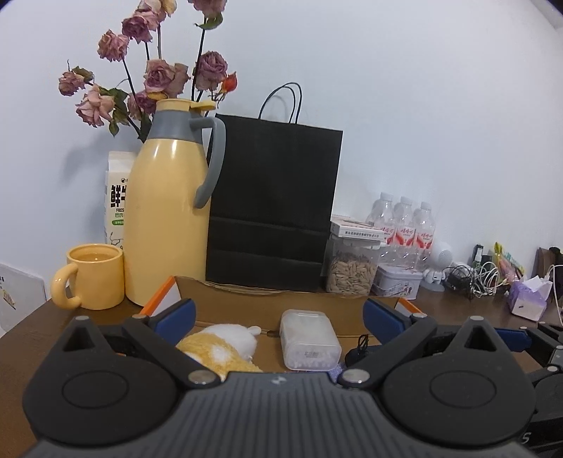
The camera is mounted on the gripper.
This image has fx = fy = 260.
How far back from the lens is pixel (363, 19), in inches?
20.3 in.

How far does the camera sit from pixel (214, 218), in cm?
48.8 cm.

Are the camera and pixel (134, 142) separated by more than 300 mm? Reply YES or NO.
YES.

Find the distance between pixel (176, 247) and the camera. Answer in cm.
34.8 cm.

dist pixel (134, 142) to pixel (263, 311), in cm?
50.9 cm.

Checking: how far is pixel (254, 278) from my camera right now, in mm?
509 mm.

